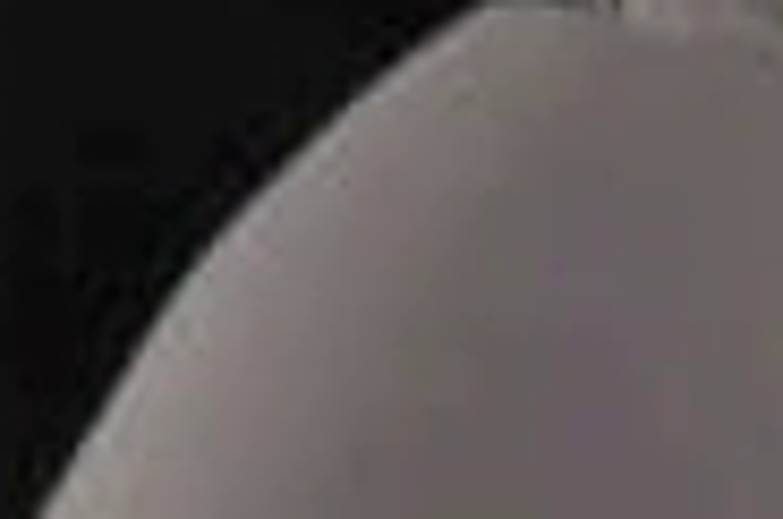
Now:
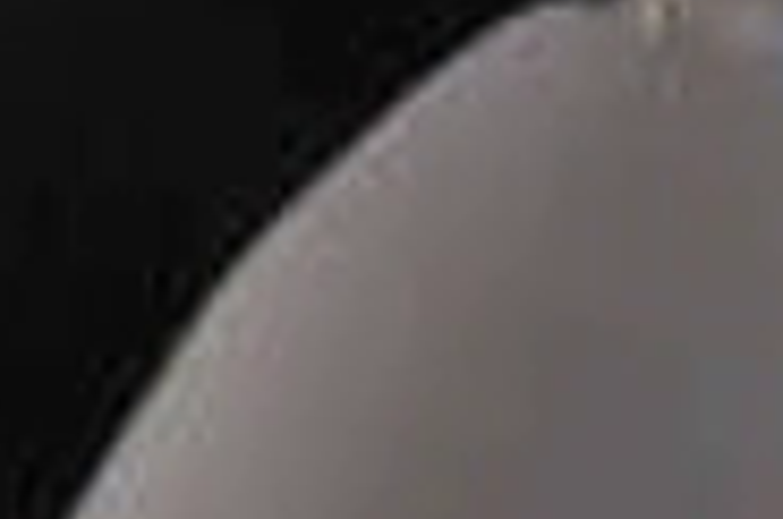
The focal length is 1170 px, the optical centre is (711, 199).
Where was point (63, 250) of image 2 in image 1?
[71, 166]
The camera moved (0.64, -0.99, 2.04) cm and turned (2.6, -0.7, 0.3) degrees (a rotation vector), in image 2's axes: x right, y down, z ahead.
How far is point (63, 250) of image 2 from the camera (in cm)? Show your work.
Match in image 1: (71, 166)
Lens distortion: too large to triangulate
Depth ≈ 70.3 cm
